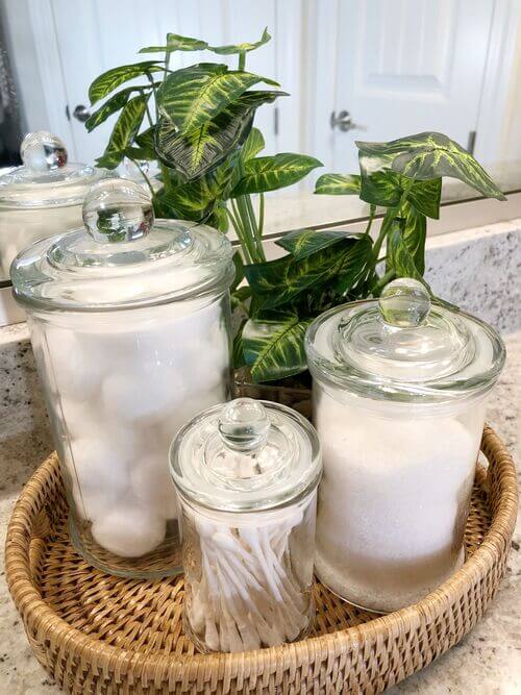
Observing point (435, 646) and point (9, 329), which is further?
point (9, 329)

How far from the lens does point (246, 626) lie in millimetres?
326

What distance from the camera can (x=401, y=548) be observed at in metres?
0.35

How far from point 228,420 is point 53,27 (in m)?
0.44

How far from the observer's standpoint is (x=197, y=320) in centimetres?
35

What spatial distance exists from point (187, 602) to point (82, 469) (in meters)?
0.11

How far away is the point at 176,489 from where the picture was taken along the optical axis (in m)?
0.31

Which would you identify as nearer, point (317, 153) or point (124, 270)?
point (124, 270)

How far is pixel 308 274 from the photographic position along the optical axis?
1.35 feet

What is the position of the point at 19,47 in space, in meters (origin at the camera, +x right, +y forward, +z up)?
(-0.22, 0.53, 0.27)

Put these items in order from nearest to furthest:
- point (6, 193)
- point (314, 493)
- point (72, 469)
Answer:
point (314, 493) → point (72, 469) → point (6, 193)

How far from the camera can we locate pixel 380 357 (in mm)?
325

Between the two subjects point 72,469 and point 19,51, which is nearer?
point 72,469

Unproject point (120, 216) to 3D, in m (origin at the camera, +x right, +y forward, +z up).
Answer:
(-0.08, 0.34, 0.08)

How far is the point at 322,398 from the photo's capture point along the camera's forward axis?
0.36 metres

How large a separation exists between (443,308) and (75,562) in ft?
1.03

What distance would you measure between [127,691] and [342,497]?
0.51 ft

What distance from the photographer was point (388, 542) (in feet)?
1.15

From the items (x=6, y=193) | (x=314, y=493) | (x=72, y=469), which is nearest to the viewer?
(x=314, y=493)

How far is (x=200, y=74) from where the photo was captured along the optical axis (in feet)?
1.13

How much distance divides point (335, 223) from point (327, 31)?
0.27m

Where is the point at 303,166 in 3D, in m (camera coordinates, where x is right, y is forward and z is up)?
(0.03, 0.43, 0.13)

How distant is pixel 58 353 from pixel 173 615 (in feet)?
0.60
